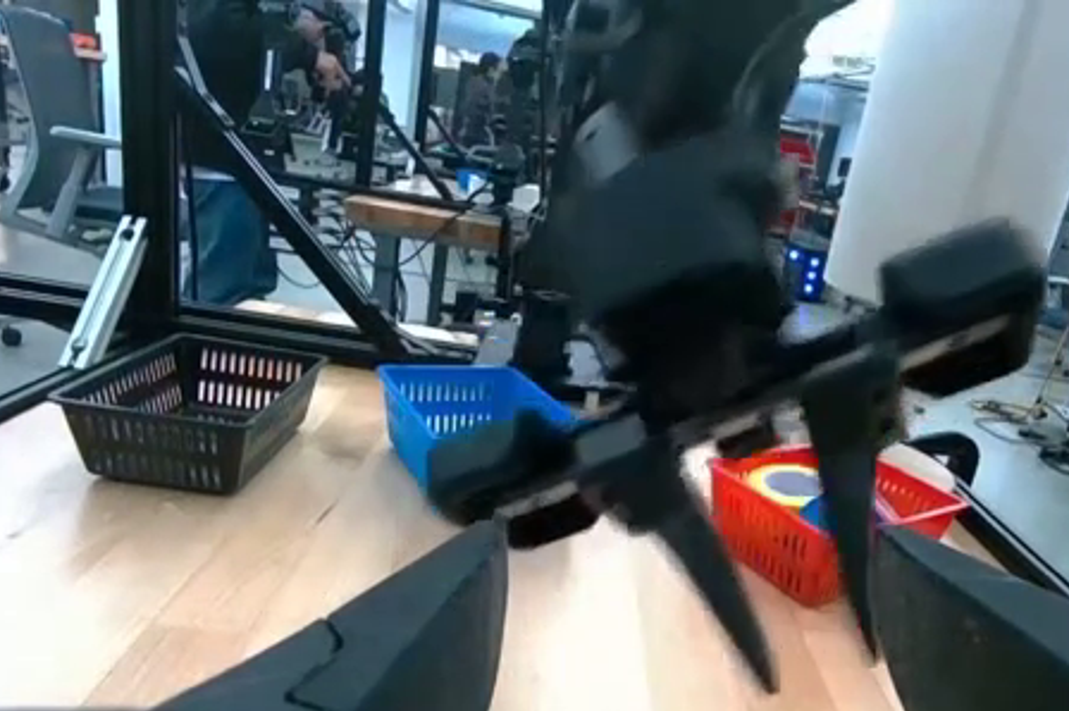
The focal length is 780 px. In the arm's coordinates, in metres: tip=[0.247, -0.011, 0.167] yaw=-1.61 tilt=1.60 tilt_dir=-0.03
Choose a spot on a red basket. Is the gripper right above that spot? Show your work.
Red basket: pixel (779, 545)
Spot straight below the gripper: below the picture
Offset right in the picture ~ 0.106 m
Offset up in the picture ~ 0.327 m
Picture right, in the arm's axes = (cos(yaw), sin(yaw)) = (cos(-1.61), sin(-1.61)) = (-0.039, -0.999)
Picture up, in the arm's axes = (-sin(yaw), cos(yaw)) = (0.999, -0.039)
Move = offset right * picture right + offset up * picture up = 0.106 * (-0.039, -0.999) + 0.327 * (0.999, -0.039) = (0.323, -0.119) m
Target = tip + move = (0.247, -0.011) + (0.323, -0.119) = (0.570, -0.130) m
Distance to move = sqrt(0.323**2 + (-0.119)**2) = 0.344 m
Lined up (within 0.02 m)? 0.344 >= 0.02, so no
